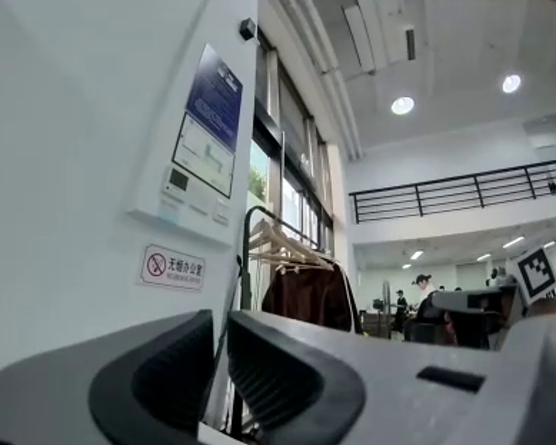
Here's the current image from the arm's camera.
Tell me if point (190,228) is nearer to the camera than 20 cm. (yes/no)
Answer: no
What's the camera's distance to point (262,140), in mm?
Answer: 2019 mm
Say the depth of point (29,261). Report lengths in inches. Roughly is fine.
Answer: 9 in
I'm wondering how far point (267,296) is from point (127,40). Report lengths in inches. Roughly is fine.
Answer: 62 in
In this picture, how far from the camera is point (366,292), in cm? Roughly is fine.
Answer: 521 cm
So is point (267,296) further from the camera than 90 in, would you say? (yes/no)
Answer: no
